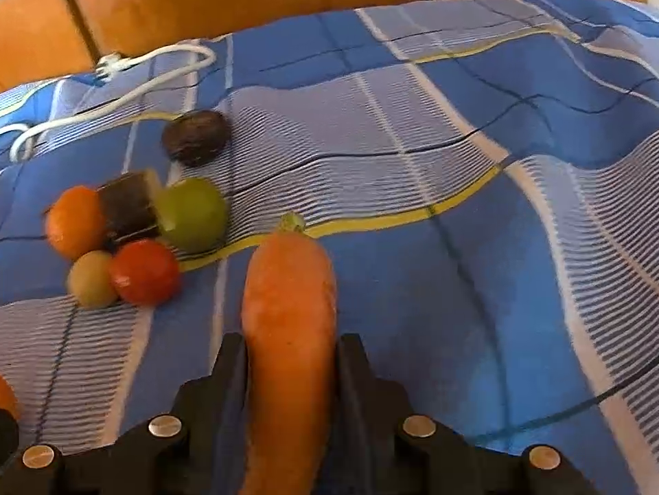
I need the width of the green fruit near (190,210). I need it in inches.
1.2 inches
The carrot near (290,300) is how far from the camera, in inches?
4.6 inches
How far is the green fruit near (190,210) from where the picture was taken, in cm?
17.9 centimetres
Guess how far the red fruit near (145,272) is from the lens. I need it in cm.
16.4 centimetres
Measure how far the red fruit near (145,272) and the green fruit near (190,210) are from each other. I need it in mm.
34 millimetres
